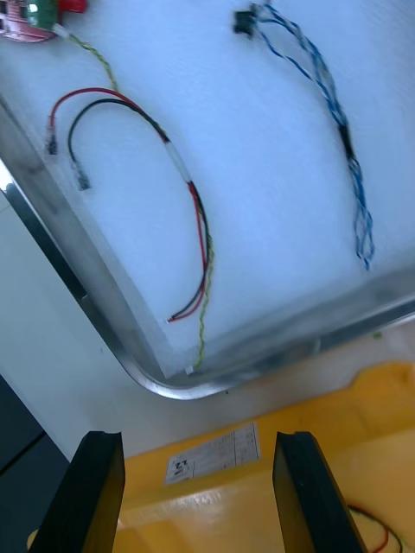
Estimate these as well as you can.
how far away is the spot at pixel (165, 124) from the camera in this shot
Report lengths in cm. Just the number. 19.2
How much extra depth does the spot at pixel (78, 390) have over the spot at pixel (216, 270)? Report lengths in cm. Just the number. 6.4
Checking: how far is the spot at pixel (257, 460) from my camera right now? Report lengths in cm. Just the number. 19.9
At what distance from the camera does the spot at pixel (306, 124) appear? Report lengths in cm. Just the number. 17.9
